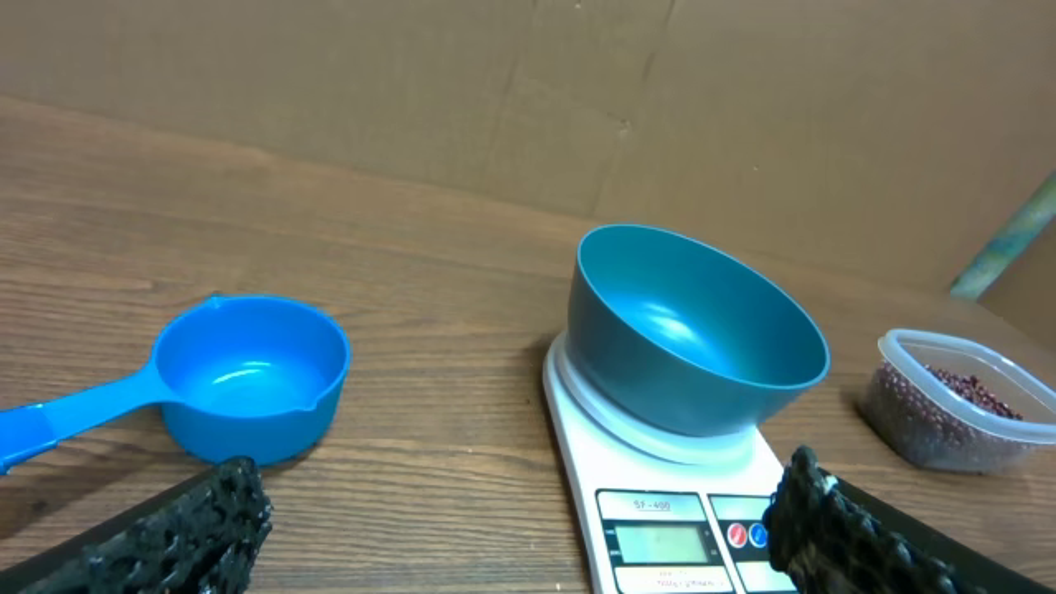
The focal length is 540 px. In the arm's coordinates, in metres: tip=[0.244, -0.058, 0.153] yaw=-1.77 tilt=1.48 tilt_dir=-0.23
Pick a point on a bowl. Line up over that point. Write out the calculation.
Bowl: pixel (698, 347)
Spot straight below the gripper: below the image
Error right in the image: about 0.176 m
Error up in the image: about 0.265 m
Image right, in the arm's axes = (cos(yaw), sin(yaw)) = (cos(-1.77), sin(-1.77)) = (-0.198, -0.980)
Image up, in the arm's axes = (-sin(yaw), cos(yaw)) = (0.980, -0.198)
Move = error right * image right + error up * image up = 0.176 * (-0.198, -0.980) + 0.265 * (0.980, -0.198) = (0.225, -0.225) m
New position = tip + move = (0.244, -0.058) + (0.225, -0.225) = (0.469, -0.283) m
Distance to move = sqrt(0.225^2 + (-0.225)^2) = 0.318 m
Already lined up (within 0.02 m)? 0.318 >= 0.02, so no
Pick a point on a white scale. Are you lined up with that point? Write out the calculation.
White scale: pixel (672, 502)
Spot straight below the gripper: below the image
Error right in the image: about 0.133 m
Error up in the image: about 0.131 m
Image right, in the arm's axes = (cos(yaw), sin(yaw)) = (cos(-1.77), sin(-1.77)) = (-0.198, -0.980)
Image up, in the arm's axes = (-sin(yaw), cos(yaw)) = (0.980, -0.198)
Move = error right * image right + error up * image up = 0.133 * (-0.198, -0.980) + 0.131 * (0.980, -0.198) = (0.102, -0.156) m
New position = tip + move = (0.244, -0.058) + (0.102, -0.156) = (0.346, -0.214) m
Distance to move = sqrt(0.102^2 + (-0.156)^2) = 0.186 m
Lined up (within 0.02 m)? 0.186 >= 0.02, so no
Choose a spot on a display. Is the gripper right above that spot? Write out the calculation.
Display: pixel (654, 543)
Spot straight below the gripper: below the image
Error right in the image: about 0.117 m
Error up in the image: about 0.105 m
Image right, in the arm's axes = (cos(yaw), sin(yaw)) = (cos(-1.77), sin(-1.77)) = (-0.198, -0.980)
Image up, in the arm's axes = (-sin(yaw), cos(yaw)) = (0.980, -0.198)
Move = error right * image right + error up * image up = 0.117 * (-0.198, -0.980) + 0.105 * (0.980, -0.198) = (0.080, -0.135) m
New position = tip + move = (0.244, -0.058) + (0.080, -0.135) = (0.324, -0.193) m
Distance to move = sqrt(0.080^2 + (-0.135)^2) = 0.157 m
Lined up (within 0.02 m)? 0.157 >= 0.02, so no
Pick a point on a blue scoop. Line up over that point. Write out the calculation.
Blue scoop: pixel (243, 372)
Spot straight below the gripper: below the image
Error right in the image: about -0.114 m
Error up in the image: about 0.167 m
Image right, in the arm's axes = (cos(yaw), sin(yaw)) = (cos(-1.77), sin(-1.77)) = (-0.198, -0.980)
Image up, in the arm's axes = (-sin(yaw), cos(yaw)) = (0.980, -0.198)
Move = error right * image right + error up * image up = -0.114 * (-0.198, -0.980) + 0.167 * (0.980, -0.198) = (0.186, 0.079) m
New position = tip + move = (0.244, -0.058) + (0.186, 0.079) = (0.430, 0.021) m
Distance to move = sqrt(0.186^2 + 0.079^2) = 0.202 m
Already lined up (within 0.02 m)? 0.202 >= 0.02, so no
